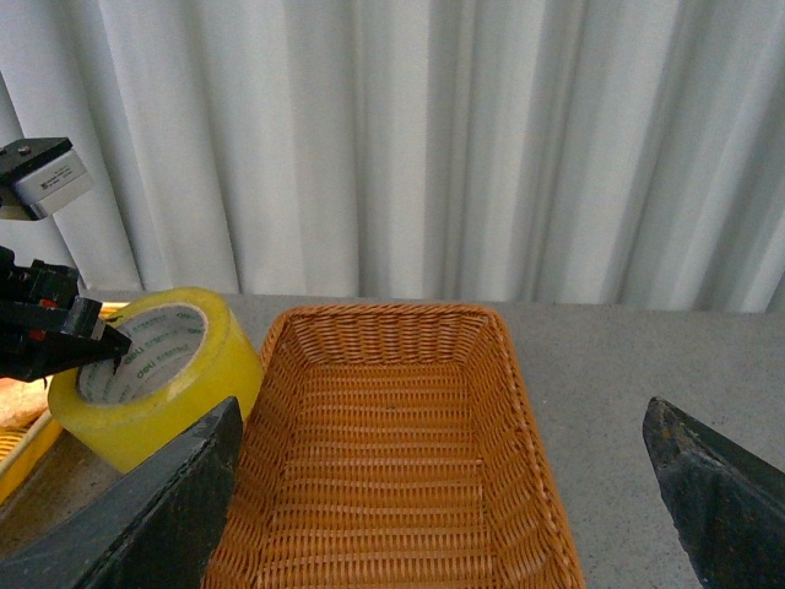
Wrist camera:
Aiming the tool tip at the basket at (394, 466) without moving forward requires 8 mm to the left and 265 mm down.
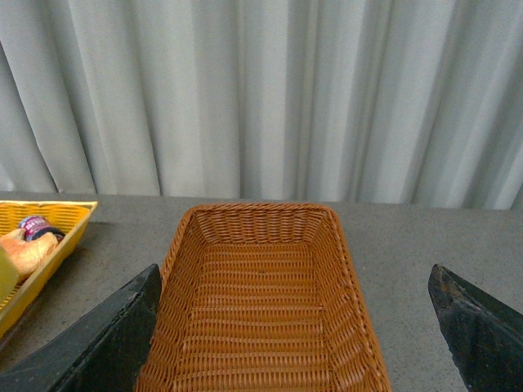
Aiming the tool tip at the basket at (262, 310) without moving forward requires 8 mm to the left and 267 mm down.
